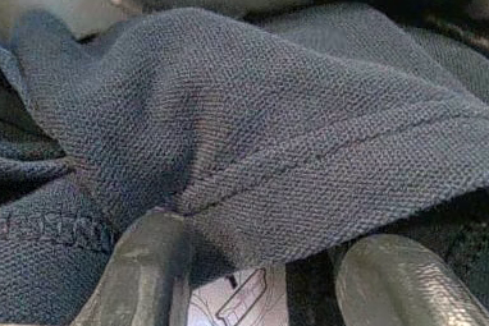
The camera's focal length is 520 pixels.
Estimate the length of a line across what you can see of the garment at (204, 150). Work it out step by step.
Actual size ≈ 5.5 cm
Edge pixels: (204, 280), (206, 13)
Apparent size = √((206 − 204)² + (280 − 13)²) = 267 px
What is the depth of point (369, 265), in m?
0.080
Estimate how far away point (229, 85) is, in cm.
10.1
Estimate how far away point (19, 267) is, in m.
0.096
